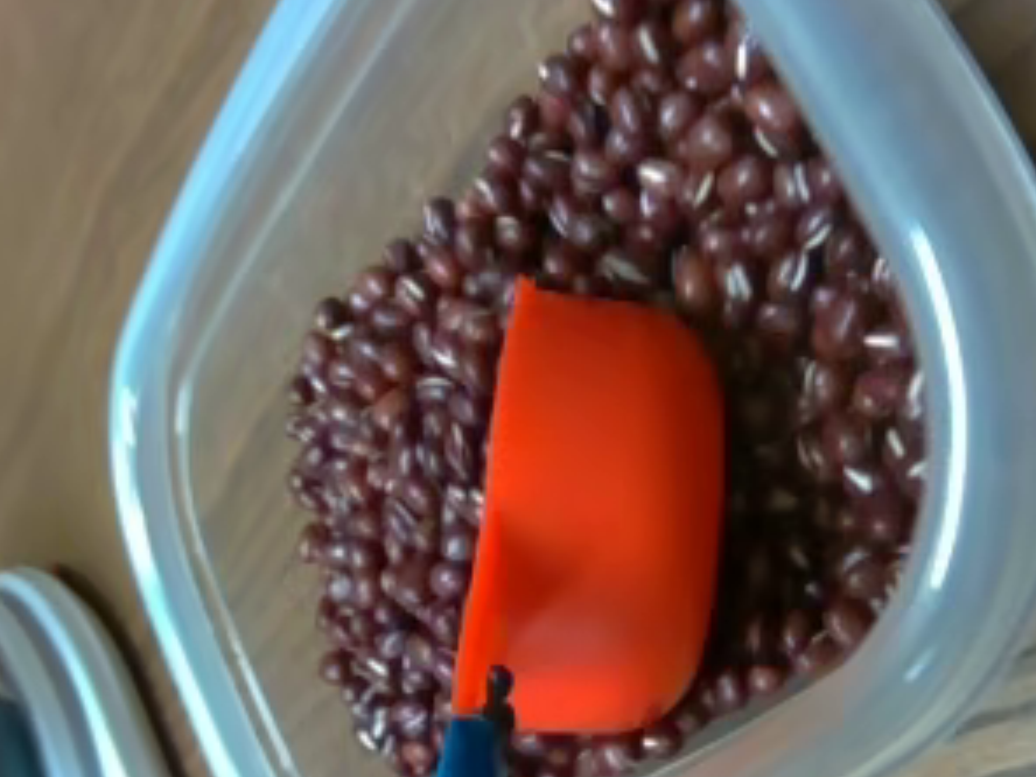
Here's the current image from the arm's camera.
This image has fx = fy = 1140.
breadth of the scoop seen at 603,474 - 1.2 inches.
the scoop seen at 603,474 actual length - 2.2 inches.
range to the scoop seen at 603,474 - 5.5 inches.
